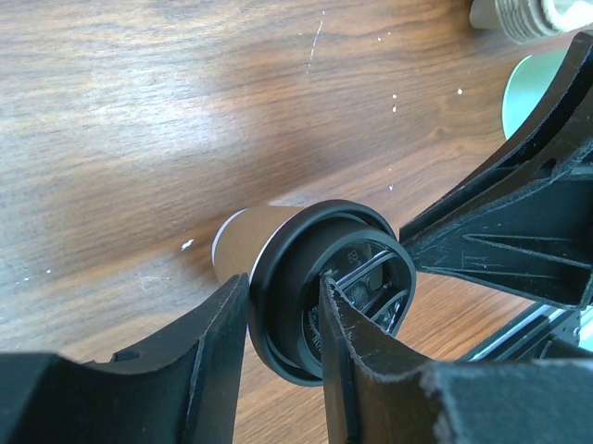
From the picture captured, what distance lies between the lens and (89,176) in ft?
0.631

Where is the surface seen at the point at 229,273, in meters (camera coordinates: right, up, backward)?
(-0.038, -0.025, -0.187)

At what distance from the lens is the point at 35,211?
0.599ft

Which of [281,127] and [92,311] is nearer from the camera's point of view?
[92,311]

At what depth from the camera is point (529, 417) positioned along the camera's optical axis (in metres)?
0.031

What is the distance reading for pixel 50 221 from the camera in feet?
0.612

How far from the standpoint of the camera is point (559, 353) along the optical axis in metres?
0.472

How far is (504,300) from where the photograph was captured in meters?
0.436

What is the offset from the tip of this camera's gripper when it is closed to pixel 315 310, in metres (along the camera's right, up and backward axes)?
(0.014, -0.011, -0.001)

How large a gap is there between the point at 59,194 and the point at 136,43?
0.090 m

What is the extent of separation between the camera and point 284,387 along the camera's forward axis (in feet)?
0.934

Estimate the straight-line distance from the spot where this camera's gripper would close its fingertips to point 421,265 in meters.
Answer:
0.074

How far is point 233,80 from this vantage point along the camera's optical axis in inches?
8.78

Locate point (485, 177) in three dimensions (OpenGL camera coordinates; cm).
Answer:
(8.6, 2.2, -16.8)

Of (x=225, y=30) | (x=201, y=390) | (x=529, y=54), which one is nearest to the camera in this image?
(x=201, y=390)

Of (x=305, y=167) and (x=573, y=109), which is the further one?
(x=305, y=167)

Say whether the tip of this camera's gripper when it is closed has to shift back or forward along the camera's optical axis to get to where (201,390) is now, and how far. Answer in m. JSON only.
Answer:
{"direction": "back", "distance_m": 0.079}

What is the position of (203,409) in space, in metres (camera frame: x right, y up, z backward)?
(-0.020, -0.037, -0.071)

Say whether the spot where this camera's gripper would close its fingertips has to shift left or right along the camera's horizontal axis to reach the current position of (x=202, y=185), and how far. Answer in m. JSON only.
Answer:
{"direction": "left", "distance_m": 0.054}

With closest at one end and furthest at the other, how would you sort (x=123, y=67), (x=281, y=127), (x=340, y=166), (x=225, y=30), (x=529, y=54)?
(x=123, y=67)
(x=225, y=30)
(x=281, y=127)
(x=340, y=166)
(x=529, y=54)

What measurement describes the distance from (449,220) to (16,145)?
0.210 meters

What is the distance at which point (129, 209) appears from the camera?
0.205m

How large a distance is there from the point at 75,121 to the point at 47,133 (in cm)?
1.4

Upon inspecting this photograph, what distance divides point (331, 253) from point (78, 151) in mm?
145

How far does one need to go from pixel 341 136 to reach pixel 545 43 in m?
0.290

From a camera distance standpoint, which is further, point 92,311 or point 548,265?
point 92,311

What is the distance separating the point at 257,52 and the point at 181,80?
2.07 inches
